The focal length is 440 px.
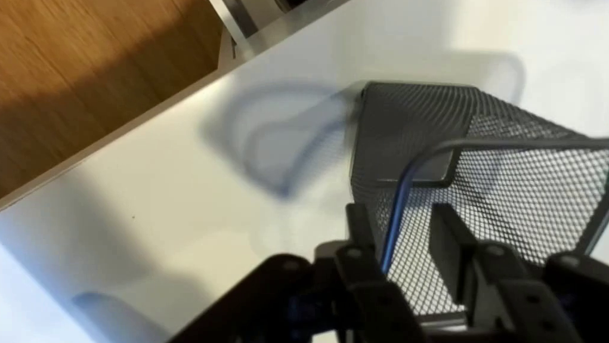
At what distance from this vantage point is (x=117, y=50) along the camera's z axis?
91.8cm

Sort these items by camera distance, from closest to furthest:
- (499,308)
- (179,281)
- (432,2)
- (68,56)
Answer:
(499,308), (432,2), (179,281), (68,56)

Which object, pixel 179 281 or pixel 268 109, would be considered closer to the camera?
pixel 268 109

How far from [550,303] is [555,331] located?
0.01m

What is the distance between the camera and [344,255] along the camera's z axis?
0.411 feet

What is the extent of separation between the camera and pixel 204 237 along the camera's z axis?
29.0cm

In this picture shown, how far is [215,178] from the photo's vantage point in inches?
10.80

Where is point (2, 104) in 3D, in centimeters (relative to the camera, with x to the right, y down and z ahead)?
(-61.8, -13.8, 92.7)

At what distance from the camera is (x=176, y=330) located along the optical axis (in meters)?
0.32

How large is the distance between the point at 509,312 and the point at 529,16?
0.736ft

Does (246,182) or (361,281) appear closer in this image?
(361,281)

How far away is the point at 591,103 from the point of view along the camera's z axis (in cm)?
28.4

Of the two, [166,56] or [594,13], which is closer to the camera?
[594,13]

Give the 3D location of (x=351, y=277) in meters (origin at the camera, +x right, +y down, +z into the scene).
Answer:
(0.012, 0.027, 0.112)

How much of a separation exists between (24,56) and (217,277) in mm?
830

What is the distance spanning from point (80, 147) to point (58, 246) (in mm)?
794

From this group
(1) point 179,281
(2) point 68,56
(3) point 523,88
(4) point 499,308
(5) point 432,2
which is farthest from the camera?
(2) point 68,56

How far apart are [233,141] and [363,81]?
0.281 feet

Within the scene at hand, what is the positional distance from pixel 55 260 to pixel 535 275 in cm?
27.9

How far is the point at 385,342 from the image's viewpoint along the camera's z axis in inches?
3.23

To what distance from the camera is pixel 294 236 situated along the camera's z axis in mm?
297

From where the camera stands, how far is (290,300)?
0.11 m

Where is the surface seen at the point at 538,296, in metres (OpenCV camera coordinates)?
(0.053, 0.028, 0.096)
